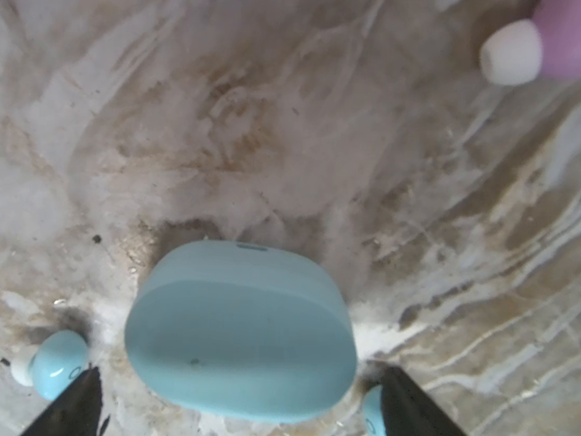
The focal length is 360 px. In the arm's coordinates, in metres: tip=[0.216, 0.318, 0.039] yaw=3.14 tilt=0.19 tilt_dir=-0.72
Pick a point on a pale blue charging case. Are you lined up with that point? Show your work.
Pale blue charging case: pixel (241, 345)
Going straight down, the gripper lands at: (236, 388)
Error right in the image: about 0.002 m
Error up in the image: about 0.016 m
Image right, in the arm's axes = (cos(yaw), sin(yaw)) = (cos(3.14), sin(3.14)) = (-1.000, 0.002)
Image up, in the arm's axes = (-sin(yaw), cos(yaw)) = (-0.002, -1.000)
Move = error right * image right + error up * image up = 0.002 * (-1.000, 0.002) + 0.016 * (-0.002, -1.000) = (-0.002, -0.016) m
Goal = tip + move = (0.216, 0.318) + (-0.002, -0.016) = (0.214, 0.302) m
Distance to move = sqrt((-0.002)^2 + (-0.016)^2) = 0.016 m
Lined up (within 0.02 m)? 0.016 < 0.02, so yes
